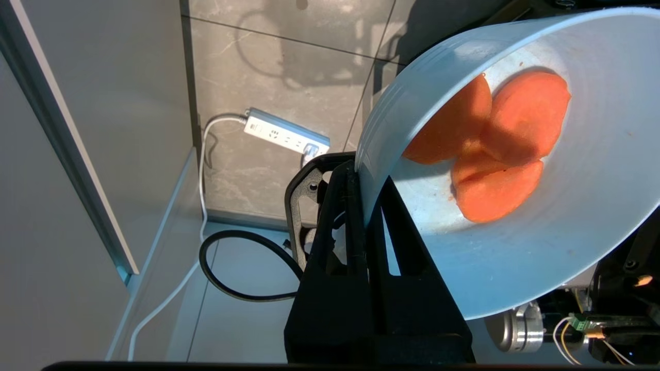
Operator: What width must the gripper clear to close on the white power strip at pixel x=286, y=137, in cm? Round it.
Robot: Roughly 6cm
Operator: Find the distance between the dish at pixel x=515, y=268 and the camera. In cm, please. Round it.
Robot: Roughly 15cm
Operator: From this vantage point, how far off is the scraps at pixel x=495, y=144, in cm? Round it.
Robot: Roughly 13cm
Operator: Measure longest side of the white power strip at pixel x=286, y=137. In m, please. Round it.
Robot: Roughly 0.21m
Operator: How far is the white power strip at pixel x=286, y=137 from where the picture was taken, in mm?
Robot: Roughly 811mm
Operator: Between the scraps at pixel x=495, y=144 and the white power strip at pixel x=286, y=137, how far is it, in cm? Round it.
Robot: Roughly 71cm
